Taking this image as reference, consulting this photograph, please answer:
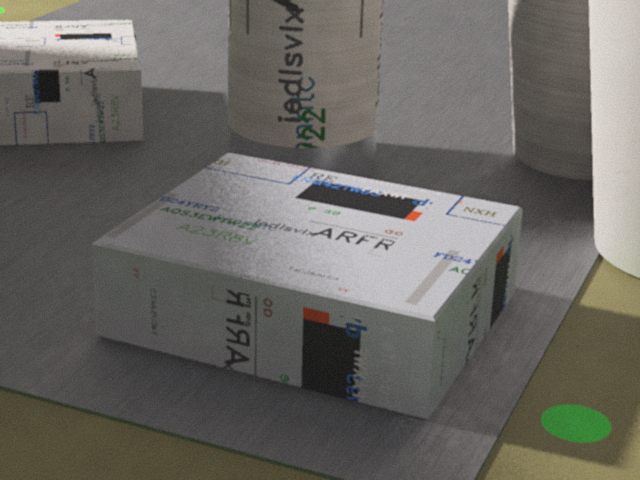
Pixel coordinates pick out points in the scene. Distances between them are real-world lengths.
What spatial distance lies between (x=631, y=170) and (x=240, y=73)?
0.14 meters

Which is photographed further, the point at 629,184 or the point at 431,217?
the point at 629,184

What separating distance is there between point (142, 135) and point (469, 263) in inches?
7.50

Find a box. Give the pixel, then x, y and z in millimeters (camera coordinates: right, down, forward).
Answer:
[311, 279], at (-2, 10, 310)

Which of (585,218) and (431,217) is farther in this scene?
(585,218)

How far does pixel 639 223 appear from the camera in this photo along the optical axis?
37.2 cm

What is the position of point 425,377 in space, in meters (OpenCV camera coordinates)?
(0.025, 0.032, 0.300)

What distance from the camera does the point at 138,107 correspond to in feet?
1.54

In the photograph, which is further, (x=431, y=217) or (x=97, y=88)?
(x=97, y=88)

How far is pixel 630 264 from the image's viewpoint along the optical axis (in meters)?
0.38

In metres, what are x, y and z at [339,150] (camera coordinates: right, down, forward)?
(0.007, -0.031, 0.435)

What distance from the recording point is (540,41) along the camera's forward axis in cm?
43.7

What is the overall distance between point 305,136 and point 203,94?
4.41 inches

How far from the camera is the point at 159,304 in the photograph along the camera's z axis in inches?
12.80

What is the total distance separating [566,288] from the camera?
0.37 meters

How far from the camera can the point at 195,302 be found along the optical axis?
320 millimetres

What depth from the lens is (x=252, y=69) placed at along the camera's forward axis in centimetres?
42.6

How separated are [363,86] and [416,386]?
0.16 metres
